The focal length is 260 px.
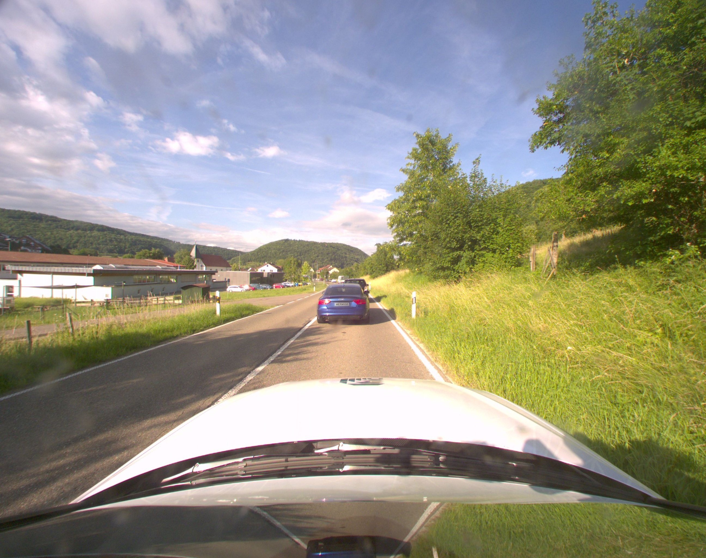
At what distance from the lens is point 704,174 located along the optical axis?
4534mm

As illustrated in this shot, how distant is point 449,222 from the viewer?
16.7 metres

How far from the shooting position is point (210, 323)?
348 inches

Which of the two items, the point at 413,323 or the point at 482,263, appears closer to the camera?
the point at 413,323

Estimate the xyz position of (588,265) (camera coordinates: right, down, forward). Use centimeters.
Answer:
(768, -38, 878)

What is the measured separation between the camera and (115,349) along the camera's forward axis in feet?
18.1

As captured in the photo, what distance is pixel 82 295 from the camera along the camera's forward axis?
4206 cm

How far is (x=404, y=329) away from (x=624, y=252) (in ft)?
19.7

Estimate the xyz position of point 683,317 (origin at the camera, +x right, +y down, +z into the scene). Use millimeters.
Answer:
(4948, 598, 4016)

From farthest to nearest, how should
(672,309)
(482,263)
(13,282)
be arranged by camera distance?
(13,282), (482,263), (672,309)

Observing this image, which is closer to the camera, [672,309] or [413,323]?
[672,309]

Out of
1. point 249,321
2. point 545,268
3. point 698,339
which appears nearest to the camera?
point 698,339

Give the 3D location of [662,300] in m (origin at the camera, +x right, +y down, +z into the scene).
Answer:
(5.23, 0.39, 4.54)

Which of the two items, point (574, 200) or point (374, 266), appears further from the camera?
point (374, 266)

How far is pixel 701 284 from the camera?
16.0ft

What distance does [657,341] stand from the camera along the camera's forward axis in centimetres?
391

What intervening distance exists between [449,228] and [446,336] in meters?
12.2

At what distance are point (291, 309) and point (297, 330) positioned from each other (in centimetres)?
595

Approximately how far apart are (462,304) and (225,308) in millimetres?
9558

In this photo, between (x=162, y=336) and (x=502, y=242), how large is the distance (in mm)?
15919

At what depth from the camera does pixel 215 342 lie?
6497 mm

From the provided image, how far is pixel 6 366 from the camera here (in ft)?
13.1

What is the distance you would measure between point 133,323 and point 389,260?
51633 millimetres
